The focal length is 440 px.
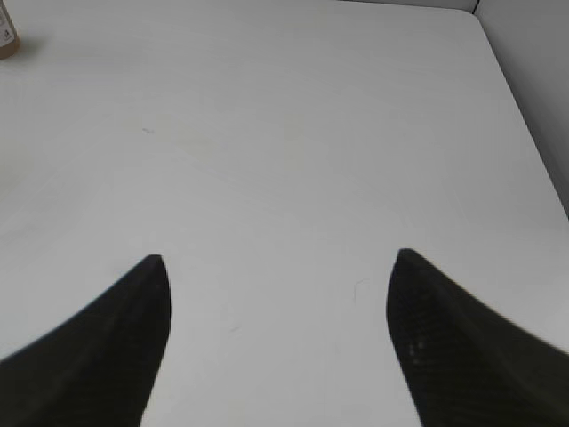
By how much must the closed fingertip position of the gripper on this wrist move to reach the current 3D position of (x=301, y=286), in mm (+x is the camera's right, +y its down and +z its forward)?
(13, 45, 222)

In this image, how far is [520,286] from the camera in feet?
1.17

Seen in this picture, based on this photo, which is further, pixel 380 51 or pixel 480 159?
pixel 380 51

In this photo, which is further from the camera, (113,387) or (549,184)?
(549,184)

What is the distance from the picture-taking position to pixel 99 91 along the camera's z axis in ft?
1.53

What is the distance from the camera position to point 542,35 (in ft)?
1.62

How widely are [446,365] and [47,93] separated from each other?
1.599 ft

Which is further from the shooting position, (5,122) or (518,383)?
(5,122)

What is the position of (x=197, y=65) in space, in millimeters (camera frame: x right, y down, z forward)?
(-102, -152, 505)

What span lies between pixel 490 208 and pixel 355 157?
0.435ft

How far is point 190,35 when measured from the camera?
54.1 cm

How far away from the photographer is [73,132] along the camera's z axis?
428 mm

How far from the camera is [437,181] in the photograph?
1.378 ft

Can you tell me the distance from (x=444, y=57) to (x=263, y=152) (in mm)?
282

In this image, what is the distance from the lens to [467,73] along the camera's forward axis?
52.9 cm

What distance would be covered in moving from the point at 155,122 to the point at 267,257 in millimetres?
192

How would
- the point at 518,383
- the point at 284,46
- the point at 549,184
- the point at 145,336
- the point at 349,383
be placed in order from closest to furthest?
the point at 518,383
the point at 145,336
the point at 349,383
the point at 549,184
the point at 284,46

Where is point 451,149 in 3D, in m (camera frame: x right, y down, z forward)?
(0.168, -0.048, 0.447)

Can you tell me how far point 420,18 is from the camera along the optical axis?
23.60 inches

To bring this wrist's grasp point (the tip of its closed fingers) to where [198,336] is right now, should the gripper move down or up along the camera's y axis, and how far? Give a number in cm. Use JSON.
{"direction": "down", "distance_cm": 7.5}

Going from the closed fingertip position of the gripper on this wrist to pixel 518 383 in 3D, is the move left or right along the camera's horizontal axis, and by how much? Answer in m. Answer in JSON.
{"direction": "right", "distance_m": 0.035}

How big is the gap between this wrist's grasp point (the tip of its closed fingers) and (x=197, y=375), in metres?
0.21

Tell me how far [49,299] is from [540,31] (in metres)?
0.56

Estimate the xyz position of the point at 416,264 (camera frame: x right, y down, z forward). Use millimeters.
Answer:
(33, 17, 110)

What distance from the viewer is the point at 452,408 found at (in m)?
0.09

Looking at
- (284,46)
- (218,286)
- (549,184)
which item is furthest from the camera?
(284,46)

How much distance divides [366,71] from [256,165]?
0.20 metres
